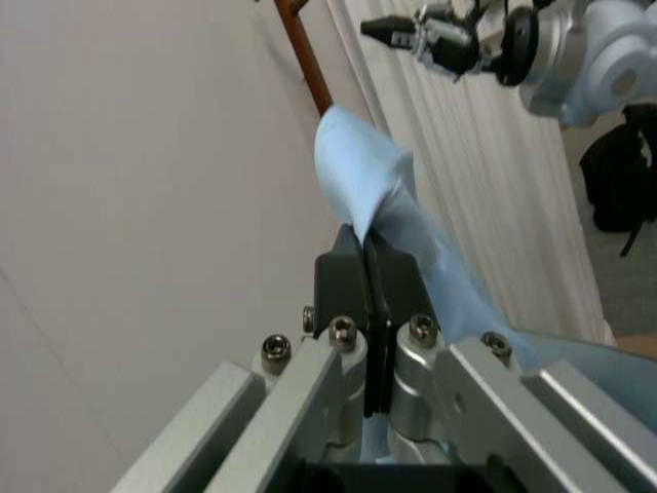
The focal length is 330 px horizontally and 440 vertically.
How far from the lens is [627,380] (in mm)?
616

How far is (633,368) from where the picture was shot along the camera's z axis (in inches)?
24.07
